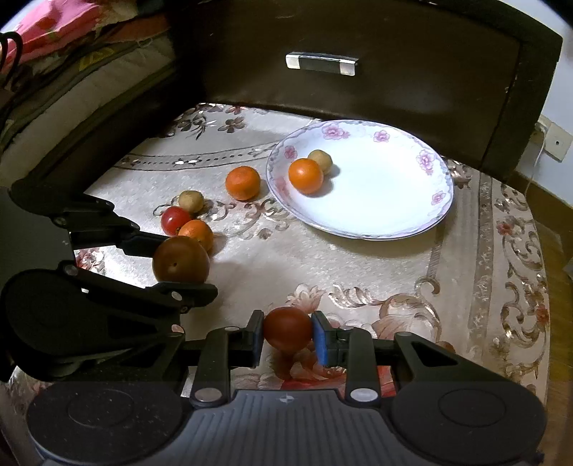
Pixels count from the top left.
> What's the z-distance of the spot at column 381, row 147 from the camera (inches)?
10.9
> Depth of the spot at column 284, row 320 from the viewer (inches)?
5.1
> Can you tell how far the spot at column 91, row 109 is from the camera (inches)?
10.4
